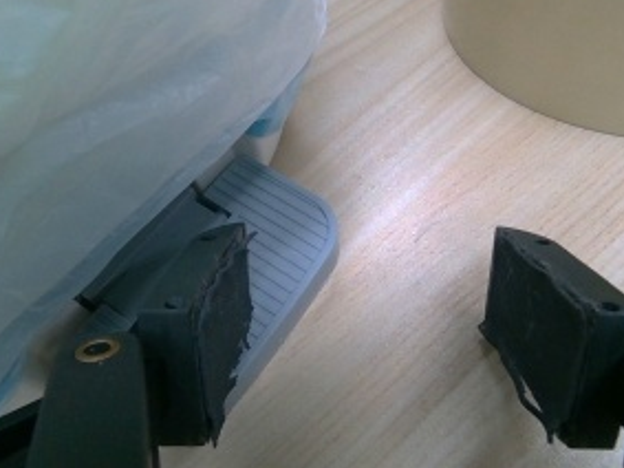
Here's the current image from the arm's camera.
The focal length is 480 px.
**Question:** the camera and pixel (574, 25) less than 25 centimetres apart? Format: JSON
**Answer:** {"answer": true}

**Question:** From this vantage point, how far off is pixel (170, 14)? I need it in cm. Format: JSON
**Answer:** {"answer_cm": 6.2}

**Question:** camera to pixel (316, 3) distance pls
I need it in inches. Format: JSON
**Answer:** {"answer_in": 3.7}

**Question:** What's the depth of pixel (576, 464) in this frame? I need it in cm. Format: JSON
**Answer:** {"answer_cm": 9.0}

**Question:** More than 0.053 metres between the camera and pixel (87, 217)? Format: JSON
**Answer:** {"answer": true}

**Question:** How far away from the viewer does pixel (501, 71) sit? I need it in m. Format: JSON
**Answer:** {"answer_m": 0.143}

